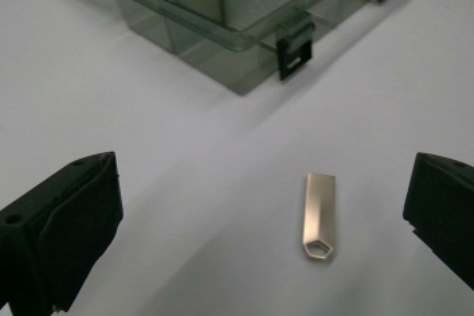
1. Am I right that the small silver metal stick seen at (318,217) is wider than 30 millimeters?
no
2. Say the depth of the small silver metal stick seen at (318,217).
0.120 meters
